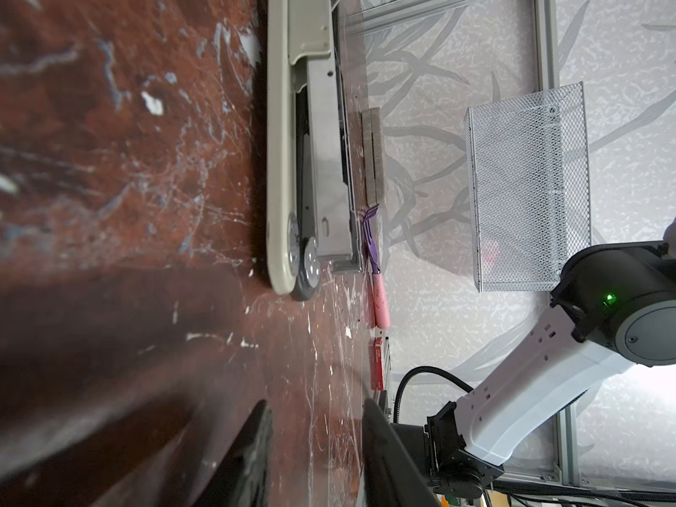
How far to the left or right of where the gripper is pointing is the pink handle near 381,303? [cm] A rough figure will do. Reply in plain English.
The off-center distance of the pink handle near 381,303 from the gripper centerline is 12 centimeters right.

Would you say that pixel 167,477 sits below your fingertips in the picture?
Yes.

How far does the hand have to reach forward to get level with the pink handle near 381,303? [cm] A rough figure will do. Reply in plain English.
Looking down the gripper's axis, the fingertips are behind the pink handle near 381,303 by 35 centimeters.

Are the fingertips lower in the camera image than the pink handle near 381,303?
Yes.

